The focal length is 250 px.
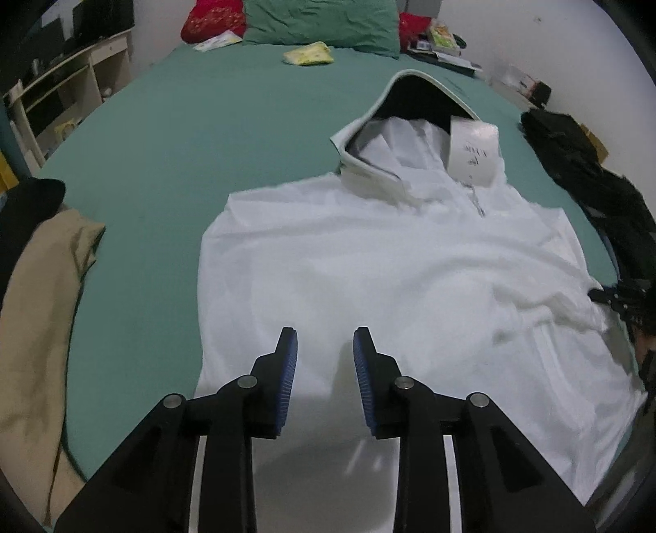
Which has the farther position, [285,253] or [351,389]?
[285,253]

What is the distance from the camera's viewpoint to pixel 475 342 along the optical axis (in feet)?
0.512

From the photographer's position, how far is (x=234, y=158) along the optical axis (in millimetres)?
237

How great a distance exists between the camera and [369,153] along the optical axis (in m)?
0.211

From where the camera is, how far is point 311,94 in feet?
1.137

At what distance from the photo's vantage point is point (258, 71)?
0.416m

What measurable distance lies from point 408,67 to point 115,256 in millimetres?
897

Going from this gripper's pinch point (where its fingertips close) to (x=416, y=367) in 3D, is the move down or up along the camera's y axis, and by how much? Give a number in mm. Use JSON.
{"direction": "down", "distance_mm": 28}

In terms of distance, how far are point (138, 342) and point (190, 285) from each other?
0.191ft

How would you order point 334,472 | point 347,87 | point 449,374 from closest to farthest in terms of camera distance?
point 334,472, point 449,374, point 347,87

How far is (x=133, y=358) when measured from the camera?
0.417ft

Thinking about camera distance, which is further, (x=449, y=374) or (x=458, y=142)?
(x=458, y=142)

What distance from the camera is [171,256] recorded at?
0.170 meters

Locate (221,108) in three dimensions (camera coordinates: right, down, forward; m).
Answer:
(-0.158, -0.240, 0.303)

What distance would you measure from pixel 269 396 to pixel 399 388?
0.043m

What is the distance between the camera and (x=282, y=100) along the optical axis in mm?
326

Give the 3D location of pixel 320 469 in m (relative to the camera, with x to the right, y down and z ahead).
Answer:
(-0.003, 0.111, 0.106)

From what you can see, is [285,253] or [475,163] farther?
[475,163]

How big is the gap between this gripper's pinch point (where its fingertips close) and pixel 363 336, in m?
0.028

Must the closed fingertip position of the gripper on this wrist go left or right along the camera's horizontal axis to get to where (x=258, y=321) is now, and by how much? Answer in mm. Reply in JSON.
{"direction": "left", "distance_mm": 40}

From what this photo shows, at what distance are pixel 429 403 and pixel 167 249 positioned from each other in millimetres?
200

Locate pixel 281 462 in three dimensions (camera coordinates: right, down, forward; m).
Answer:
(-0.024, 0.106, 0.106)

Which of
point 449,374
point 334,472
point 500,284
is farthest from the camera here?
point 500,284

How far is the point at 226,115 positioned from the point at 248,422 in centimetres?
36.5

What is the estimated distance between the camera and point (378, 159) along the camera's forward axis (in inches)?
8.32

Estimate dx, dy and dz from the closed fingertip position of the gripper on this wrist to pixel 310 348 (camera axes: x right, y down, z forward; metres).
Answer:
(-0.009, 0.013, 0.012)

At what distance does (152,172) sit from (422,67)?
0.933 m
